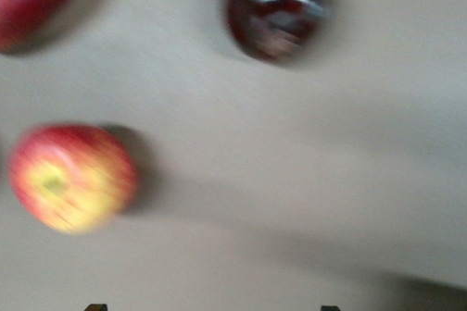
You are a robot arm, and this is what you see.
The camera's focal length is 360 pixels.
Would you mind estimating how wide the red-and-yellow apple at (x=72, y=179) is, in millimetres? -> 75
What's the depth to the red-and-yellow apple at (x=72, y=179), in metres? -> 0.225
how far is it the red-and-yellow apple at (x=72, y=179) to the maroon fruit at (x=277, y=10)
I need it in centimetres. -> 15.8
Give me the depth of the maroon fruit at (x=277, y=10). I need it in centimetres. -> 19.6
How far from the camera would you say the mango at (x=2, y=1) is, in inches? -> 8.7
